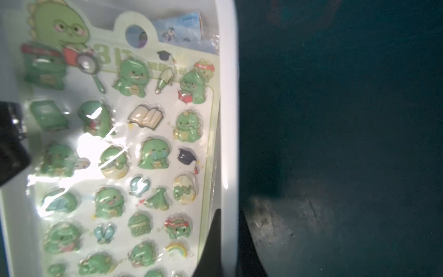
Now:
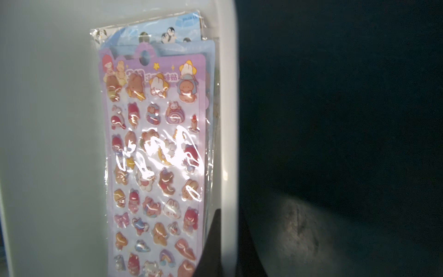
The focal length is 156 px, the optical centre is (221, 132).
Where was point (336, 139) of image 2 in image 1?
[246, 148]
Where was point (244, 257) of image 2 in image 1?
on the gripper
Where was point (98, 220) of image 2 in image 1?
out of view
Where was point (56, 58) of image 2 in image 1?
out of view
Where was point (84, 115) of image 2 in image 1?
out of view
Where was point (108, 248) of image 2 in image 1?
out of view
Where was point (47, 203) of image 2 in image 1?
out of view
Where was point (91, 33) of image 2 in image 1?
out of view
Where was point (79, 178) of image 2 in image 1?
out of view
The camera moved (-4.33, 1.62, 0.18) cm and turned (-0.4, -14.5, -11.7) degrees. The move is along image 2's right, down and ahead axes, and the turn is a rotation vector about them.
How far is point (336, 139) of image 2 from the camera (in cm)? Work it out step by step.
Match in image 1: (246, 148)
Lens distortion: small
Corrected for the turn = (246, 148) rotated by (0.4, 14.5, 11.7) degrees = (285, 157)
Disparity in x = 285 - 336 = -51 px
Pixels from centre = 285 - 221 = 64 px
Depth = (focal length * move right - pixels from centre * move ahead) / disparity = (156 * (-4.33) - 64 * 0.18) / (-51) = (-675.48 - 11.52) / (-51) = -687 / (-51) = 13.5 cm
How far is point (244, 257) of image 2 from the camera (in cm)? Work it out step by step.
Match in image 1: it moves with the camera, so can't triangulate
Depth by eye ~ 6.3 cm
